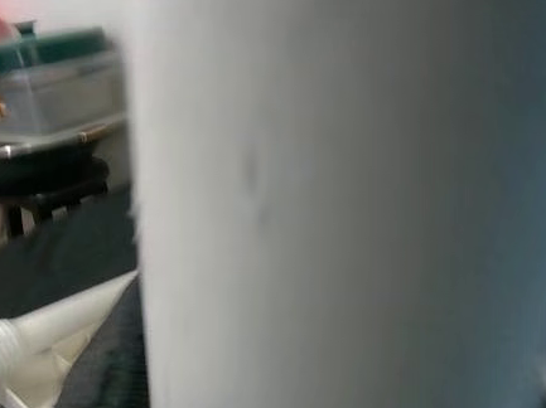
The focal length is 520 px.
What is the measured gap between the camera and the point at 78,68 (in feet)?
3.27

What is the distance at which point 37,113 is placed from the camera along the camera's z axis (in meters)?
0.94

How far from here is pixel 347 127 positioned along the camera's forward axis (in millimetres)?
48

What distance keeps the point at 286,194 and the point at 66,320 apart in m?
0.49

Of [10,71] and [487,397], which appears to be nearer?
[487,397]

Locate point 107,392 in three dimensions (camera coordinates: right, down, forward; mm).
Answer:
(-22, 25, 66)

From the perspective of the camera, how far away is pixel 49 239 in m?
0.79

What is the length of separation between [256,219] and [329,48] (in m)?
0.02

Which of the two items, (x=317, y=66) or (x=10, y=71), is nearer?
(x=317, y=66)

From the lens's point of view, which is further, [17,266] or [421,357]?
[17,266]

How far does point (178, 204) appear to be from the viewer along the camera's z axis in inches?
2.35

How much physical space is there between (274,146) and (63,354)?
495mm

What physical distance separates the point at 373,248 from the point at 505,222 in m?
0.01

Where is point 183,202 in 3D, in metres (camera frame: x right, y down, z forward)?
(-0.010, 0.000, 0.059)

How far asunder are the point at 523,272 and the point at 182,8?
46 mm

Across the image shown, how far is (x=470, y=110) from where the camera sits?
0.05 meters

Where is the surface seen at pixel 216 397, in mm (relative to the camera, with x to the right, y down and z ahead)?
(-7, 23, 60)

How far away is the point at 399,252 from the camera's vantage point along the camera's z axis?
5.1cm

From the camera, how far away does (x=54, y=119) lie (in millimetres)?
983

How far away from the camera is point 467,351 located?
0.06 metres
